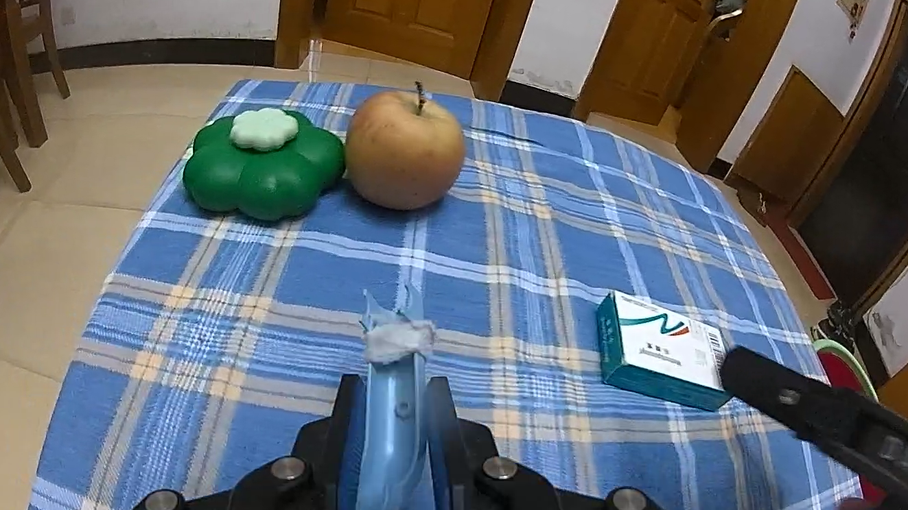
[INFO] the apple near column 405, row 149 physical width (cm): 6.5
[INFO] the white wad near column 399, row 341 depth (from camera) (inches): 4.9
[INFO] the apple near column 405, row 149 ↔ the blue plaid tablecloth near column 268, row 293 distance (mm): 96
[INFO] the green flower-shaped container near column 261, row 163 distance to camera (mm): 207
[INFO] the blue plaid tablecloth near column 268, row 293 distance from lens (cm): 18.6
